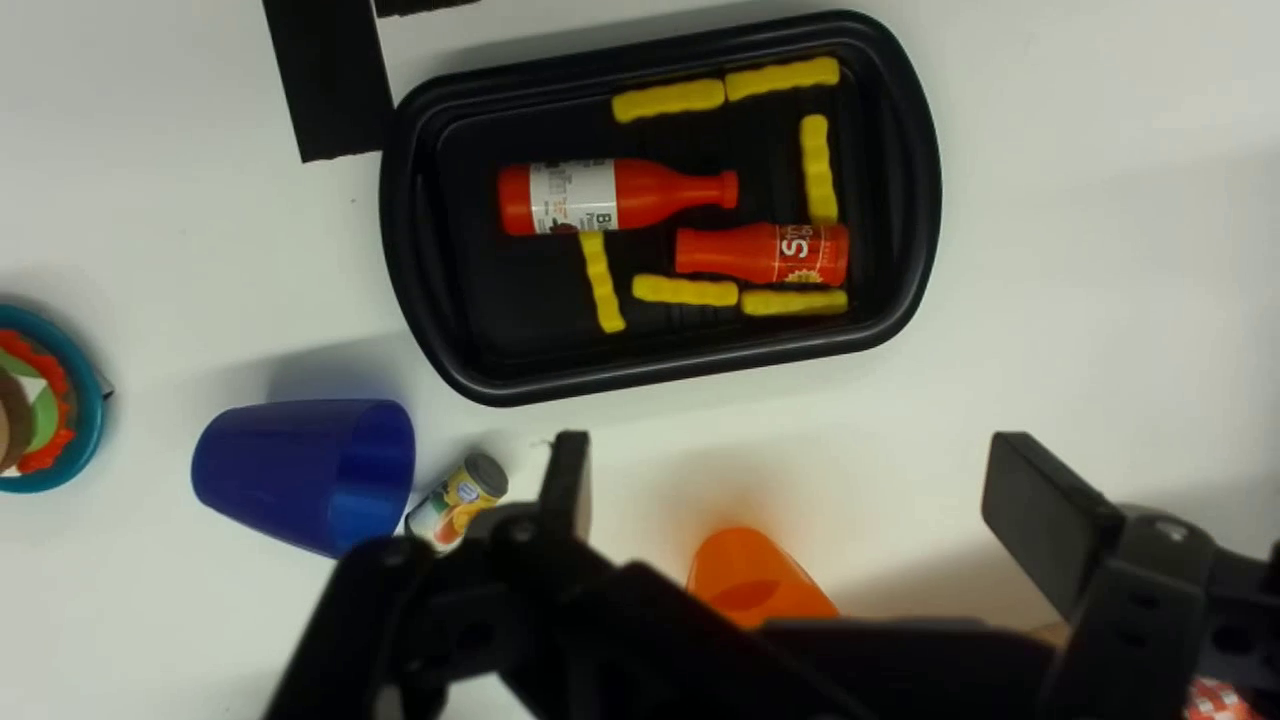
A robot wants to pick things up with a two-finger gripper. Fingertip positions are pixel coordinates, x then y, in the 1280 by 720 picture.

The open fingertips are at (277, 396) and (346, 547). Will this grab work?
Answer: Yes

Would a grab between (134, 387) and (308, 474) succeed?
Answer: No

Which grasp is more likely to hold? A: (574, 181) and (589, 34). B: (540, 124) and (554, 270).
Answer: B

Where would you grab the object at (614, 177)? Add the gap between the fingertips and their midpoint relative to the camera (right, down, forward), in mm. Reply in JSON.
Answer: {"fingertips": [[615, 136], [623, 248]], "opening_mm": 53, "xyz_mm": [-11, -81, 354]}

